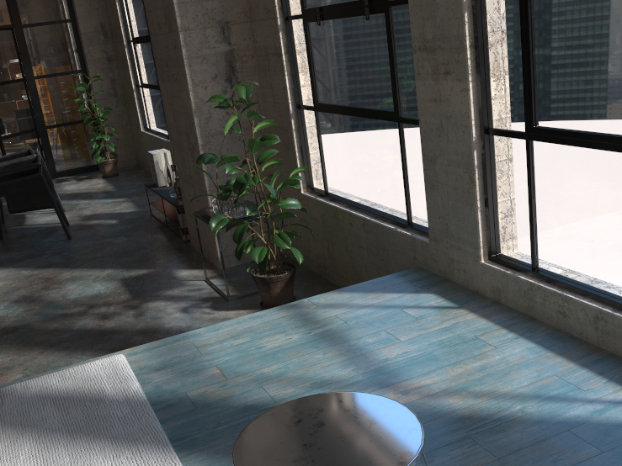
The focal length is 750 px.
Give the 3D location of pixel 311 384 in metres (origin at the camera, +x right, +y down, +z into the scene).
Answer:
(0.00, 0.62, 3.03)

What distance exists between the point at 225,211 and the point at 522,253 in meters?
2.49

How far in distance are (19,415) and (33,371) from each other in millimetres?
1652

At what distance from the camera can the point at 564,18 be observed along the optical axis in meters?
2.89

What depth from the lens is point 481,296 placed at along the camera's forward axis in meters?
3.68

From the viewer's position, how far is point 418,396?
9.25 ft

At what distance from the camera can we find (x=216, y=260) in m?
6.18

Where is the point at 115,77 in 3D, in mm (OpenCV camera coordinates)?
(-3020, -2400, 11594)

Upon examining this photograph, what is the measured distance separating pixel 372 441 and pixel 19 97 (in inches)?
425

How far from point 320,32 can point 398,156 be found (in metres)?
1.13

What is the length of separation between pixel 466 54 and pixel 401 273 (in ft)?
4.27

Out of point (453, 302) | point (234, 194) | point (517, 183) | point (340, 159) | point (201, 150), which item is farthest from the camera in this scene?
point (201, 150)

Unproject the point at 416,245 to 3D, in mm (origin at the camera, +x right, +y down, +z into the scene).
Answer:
(594, 69, 4212)

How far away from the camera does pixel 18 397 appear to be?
3.25 meters

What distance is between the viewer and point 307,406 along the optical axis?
1.89 m

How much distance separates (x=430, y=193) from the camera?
3942 mm

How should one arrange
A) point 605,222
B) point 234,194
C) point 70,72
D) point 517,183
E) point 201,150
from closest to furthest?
point 605,222, point 517,183, point 234,194, point 201,150, point 70,72

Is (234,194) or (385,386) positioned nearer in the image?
(385,386)

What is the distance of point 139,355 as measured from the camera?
3539 mm

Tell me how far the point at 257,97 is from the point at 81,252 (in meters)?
2.54

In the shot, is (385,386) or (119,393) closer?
(385,386)

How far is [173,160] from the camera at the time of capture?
9447 mm

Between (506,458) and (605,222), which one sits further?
(605,222)
